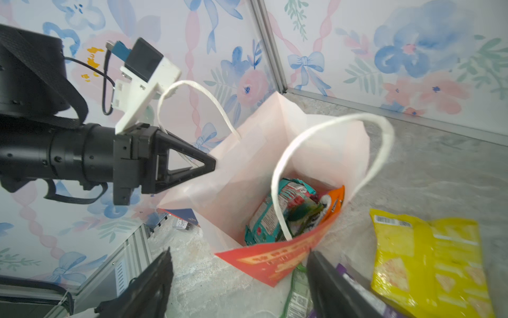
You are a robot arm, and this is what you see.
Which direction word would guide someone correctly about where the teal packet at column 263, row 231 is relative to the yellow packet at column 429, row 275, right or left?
Left
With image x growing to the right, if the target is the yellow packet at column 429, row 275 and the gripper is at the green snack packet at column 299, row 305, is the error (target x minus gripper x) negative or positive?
Positive
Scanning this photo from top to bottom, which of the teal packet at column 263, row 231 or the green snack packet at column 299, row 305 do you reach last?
The green snack packet
